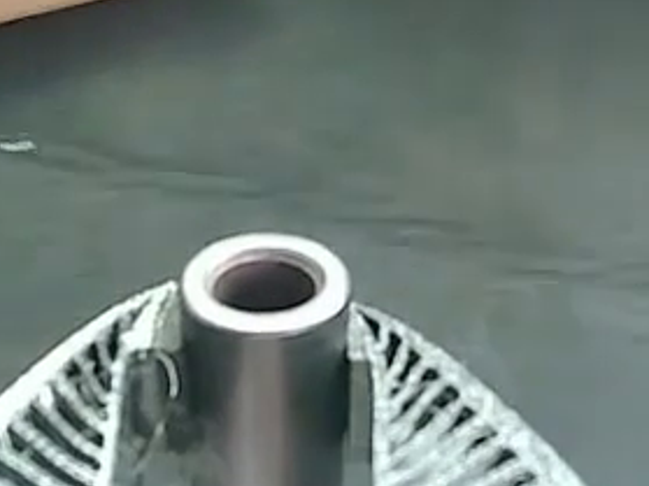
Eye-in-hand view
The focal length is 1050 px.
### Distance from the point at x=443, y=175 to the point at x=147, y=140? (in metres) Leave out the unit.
0.102

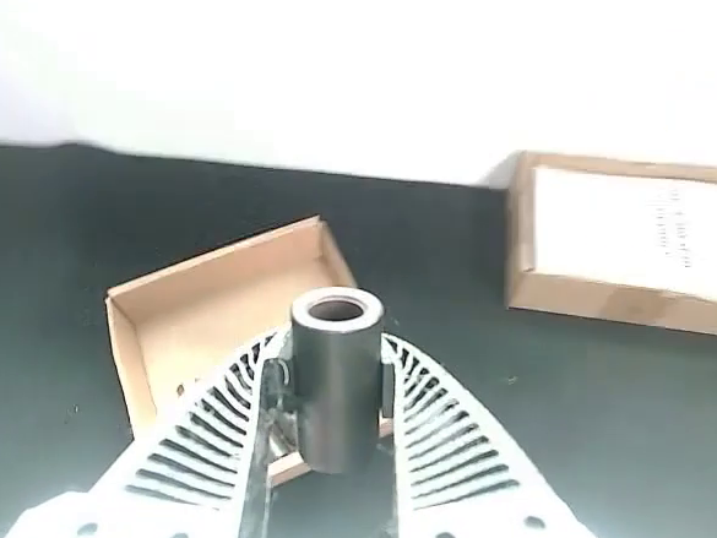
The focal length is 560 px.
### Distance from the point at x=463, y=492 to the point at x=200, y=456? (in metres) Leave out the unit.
0.043

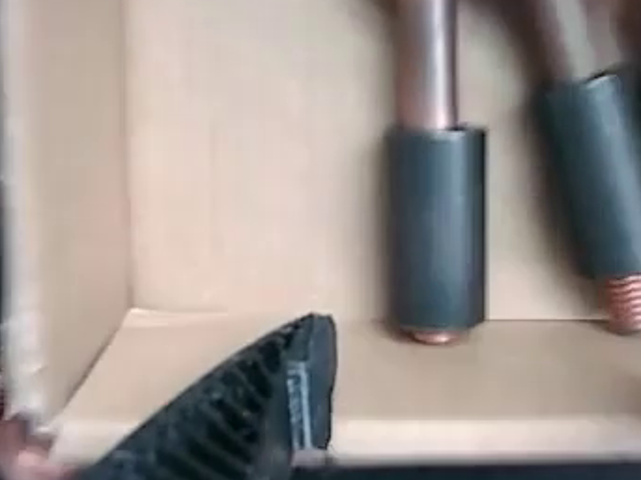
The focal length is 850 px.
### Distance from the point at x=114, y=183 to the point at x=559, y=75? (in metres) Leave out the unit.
0.087

